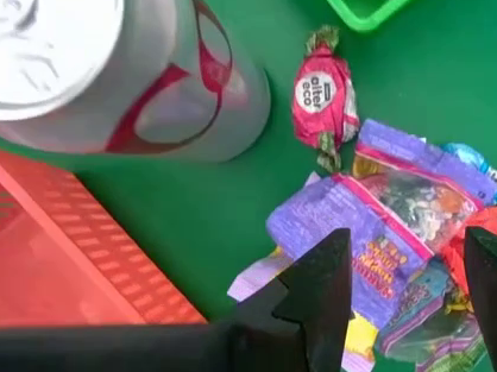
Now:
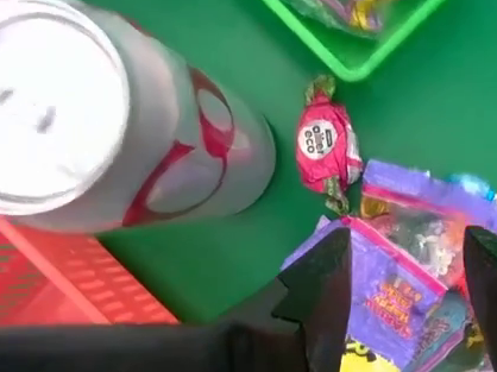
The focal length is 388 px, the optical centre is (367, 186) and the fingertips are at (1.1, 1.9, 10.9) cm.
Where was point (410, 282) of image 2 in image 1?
[397, 244]
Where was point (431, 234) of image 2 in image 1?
[421, 200]
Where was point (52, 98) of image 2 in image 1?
out of view
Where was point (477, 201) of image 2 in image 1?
[471, 172]
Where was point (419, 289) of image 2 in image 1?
[405, 252]
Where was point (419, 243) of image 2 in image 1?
[409, 207]
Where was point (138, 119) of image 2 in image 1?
[132, 31]
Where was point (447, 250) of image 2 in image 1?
[437, 216]
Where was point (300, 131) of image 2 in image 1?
[298, 82]
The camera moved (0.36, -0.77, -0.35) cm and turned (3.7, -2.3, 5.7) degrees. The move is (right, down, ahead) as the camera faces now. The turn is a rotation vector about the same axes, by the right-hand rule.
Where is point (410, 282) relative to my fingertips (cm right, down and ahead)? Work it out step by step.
In image 1: (397, 244)
Lens distortion: small
Without the rotation = (397, 244) rotated by (-3.7, 2.3, -5.7) degrees = (420, 266)
Shift in y = 266 - 282 = -16 px
Pixels from centre = 266 - 186 = 80 px
Depth = (focal length * move down - pixels from centre * move ahead) / shift = (388 * (-0.77) - 80 * (-0.35)) / (-16) = (-298.76 - (-28)) / (-16) = -270.76 / (-16) = 16.9 cm
Right of the camera = (x - centre x) * depth / focal length = (410 - 367) * 16.9 / 388 = 1.9 cm
Down from the camera = (y - centre y) * depth / focal length = (282 - 186) * 16.9 / 388 = 4.2 cm
Offset = (right, down, depth) - fingertips = (1.9, 4.2, 16.9) - (1.1, 1.9, 10.9) = (0.8, 2.3, 6.0) cm
Would the fingertips close on that exact spot? no
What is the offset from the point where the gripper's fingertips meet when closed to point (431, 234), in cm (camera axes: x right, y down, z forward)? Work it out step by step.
In image 1: (421, 200)
Lens distortion: small
Without the rotation = (421, 200) rotated by (-3.7, 2.3, -5.7) degrees = (440, 219)
Shift in y = 219 - 234 = -15 px
Pixels from centre = 219 - 186 = 33 px
Depth = (focal length * move down - pixels from centre * move ahead) / shift = (388 * (-0.77) - 33 * (-0.35)) / (-15) = (-298.76 - (-11.55)) / (-15) = -287.21 / (-15) = 19.1 cm
Right of the camera = (x - centre x) * depth / focal length = (431 - 367) * 19.1 / 388 = 3.2 cm
Down from the camera = (y - centre y) * depth / focal length = (234 - 186) * 19.1 / 388 = 2.4 cm
Offset = (right, down, depth) - fingertips = (3.2, 2.4, 19.1) - (1.1, 1.9, 10.9) = (2.1, 0.5, 8.2) cm
Would the fingertips close on that exact spot? no
